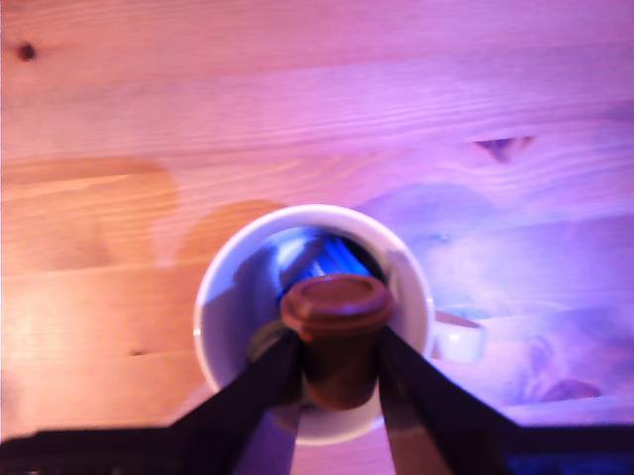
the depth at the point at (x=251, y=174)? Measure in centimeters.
Maybe 23.5 cm.
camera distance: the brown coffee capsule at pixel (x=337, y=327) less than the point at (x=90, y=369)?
yes
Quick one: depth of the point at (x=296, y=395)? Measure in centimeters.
The depth is 10.9 cm.
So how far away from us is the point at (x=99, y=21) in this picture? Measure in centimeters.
Around 23.6 cm.
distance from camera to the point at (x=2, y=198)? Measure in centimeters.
The camera is 23.4 cm from the point at (x=2, y=198).
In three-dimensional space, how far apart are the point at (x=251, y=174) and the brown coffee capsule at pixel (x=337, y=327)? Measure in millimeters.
My estimate is 145 mm.
